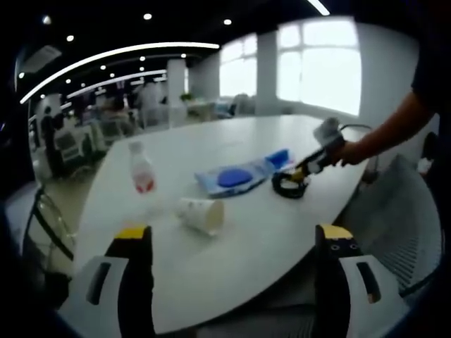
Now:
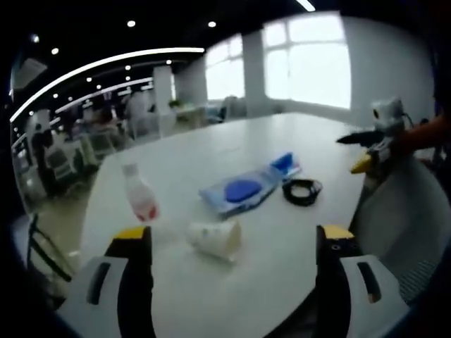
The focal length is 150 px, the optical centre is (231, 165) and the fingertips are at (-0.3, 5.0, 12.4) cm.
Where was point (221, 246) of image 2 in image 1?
[203, 220]
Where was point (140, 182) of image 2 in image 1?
[144, 160]
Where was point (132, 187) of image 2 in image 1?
[136, 163]
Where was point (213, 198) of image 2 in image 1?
[207, 181]
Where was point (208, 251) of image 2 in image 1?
[192, 224]
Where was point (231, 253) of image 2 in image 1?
[212, 228]
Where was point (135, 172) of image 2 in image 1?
[141, 150]
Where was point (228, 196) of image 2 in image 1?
[220, 182]
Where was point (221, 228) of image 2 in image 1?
[204, 203]
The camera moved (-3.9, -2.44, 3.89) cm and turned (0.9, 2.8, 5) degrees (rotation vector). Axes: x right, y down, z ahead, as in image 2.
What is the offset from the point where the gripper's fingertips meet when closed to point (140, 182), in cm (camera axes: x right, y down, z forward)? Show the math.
Same point in image 1: (144, 160)
Lens distortion: too large to triangulate
Estimated depth ≈ 22.8 cm
Right of the camera ≈ -16.0 cm
Down from the camera ≈ 3.1 cm
From the fingertips = (right, down, depth) - fingertips = (-16.0, 3.1, 22.8) - (-0.3, 5.0, 12.4) = (-15.7, -1.9, 10.4) cm
If I closed now, would that point be between the fingertips? no
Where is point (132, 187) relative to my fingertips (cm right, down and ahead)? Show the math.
Same point in image 1: (136, 163)
Lens distortion: too large to triangulate
Estimated depth ≈ 21.6 cm
Right of the camera ≈ -17.0 cm
Down from the camera ≈ 3.8 cm
From the fingertips = (right, down, depth) - fingertips = (-17.0, 3.8, 21.6) - (-0.3, 5.0, 12.4) = (-16.7, -1.2, 9.2) cm
If I closed now, would that point be between the fingertips? no
